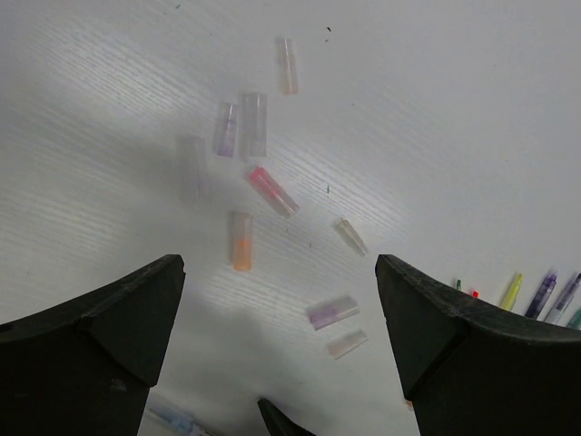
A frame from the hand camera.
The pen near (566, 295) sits 36.7 cm from the camera.
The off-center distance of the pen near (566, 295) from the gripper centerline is 29.1 cm to the right.
